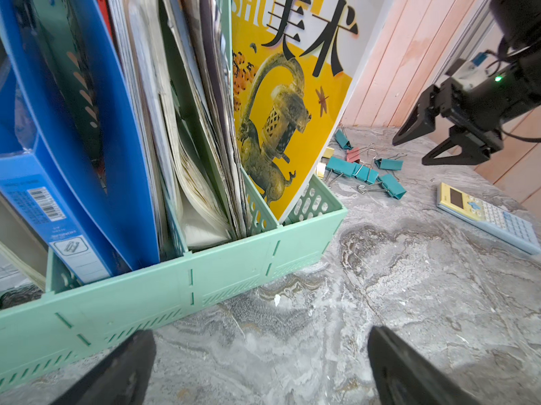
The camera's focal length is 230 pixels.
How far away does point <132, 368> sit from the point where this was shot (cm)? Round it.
about 7 cm
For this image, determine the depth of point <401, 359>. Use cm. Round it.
about 7 cm
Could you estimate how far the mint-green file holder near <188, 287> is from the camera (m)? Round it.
about 0.18 m
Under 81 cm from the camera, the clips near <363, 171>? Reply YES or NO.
YES
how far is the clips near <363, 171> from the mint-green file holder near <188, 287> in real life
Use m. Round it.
about 0.37 m
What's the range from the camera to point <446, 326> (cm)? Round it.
about 27 cm
